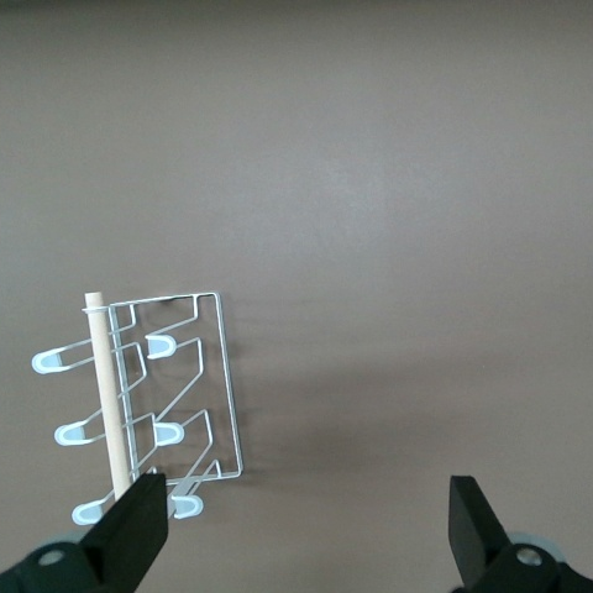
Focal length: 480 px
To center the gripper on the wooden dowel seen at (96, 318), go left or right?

left

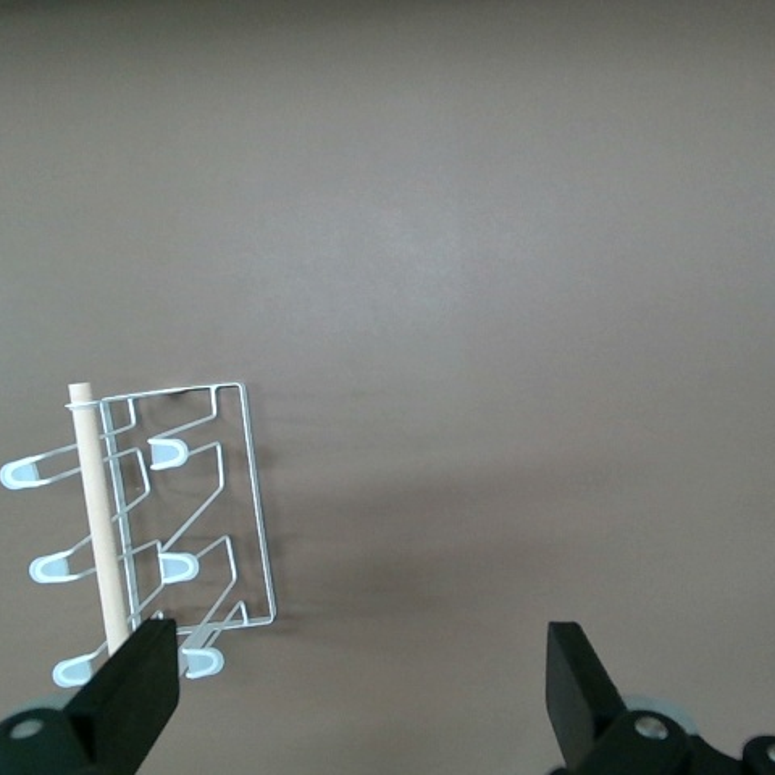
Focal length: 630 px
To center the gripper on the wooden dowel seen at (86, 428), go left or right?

left

